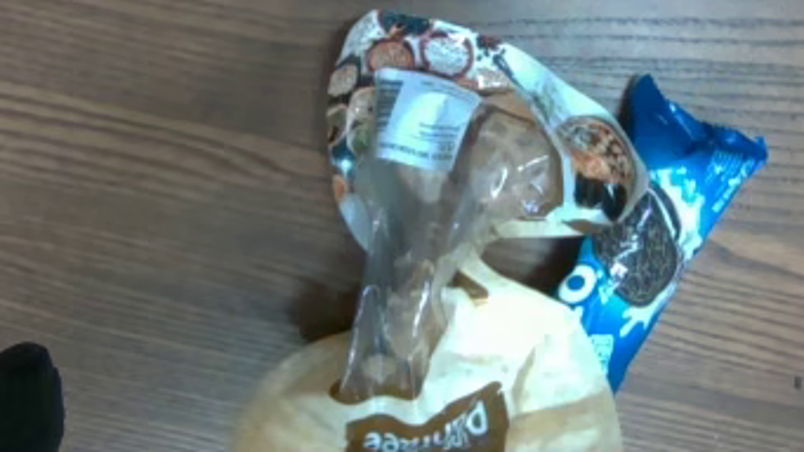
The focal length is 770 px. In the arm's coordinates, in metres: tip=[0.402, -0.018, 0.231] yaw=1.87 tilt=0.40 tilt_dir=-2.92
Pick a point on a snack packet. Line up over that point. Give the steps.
Snack packet: at (427, 431)
Where the gripper would land: (434, 183)
Offset right in the image ≈ -0.002 m
Offset up in the image ≈ -0.097 m
Image right, in the arm's axes = (cos(yaw), sin(yaw)) = (cos(1.87), sin(1.87)) = (-0.295, 0.956)
Image up, in the arm's axes = (-sin(yaw), cos(yaw)) = (-0.956, -0.295)
Move = offset right · image right + offset up · image up = -0.002 · (-0.295, 0.956) + (-0.097) · (-0.956, -0.295) = (0.093, 0.027) m
New position = tip + move = (0.402, -0.018) + (0.093, 0.027) = (0.495, 0.009) m
Distance to move = √(0.093² + 0.027²) = 0.097 m
Lined up already (within 0.02 m)? 0.097 ≥ 0.02, so no
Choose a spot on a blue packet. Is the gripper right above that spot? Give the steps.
Blue packet: at (703, 156)
Where the gripper would land: (434, 183)
Offset right in the image ≈ 0.105 m
Offset up in the image ≈ 0.008 m
Image right, in the arm's axes = (cos(yaw), sin(yaw)) = (cos(1.87), sin(1.87)) = (-0.295, 0.956)
Image up, in the arm's axes = (-sin(yaw), cos(yaw)) = (-0.956, -0.295)
Move = offset right · image right + offset up · image up = 0.105 · (-0.295, 0.956) + 0.008 · (-0.956, -0.295) = (-0.039, 0.098) m
New position = tip + move = (0.402, -0.018) + (-0.039, 0.098) = (0.363, 0.080) m
Distance to move = √((-0.039)² + 0.098²) = 0.105 m
Lined up (within 0.02 m)? 0.105 ≥ 0.02, so no
